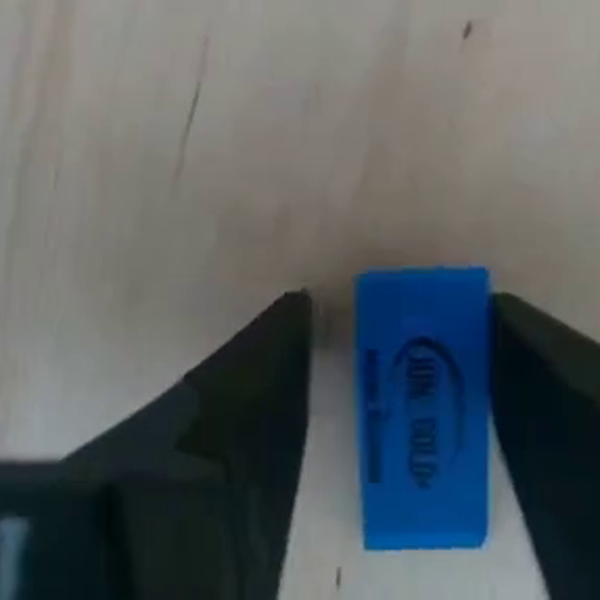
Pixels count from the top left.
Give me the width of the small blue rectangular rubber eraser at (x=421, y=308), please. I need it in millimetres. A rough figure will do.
17
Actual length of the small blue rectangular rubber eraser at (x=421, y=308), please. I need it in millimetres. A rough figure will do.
38
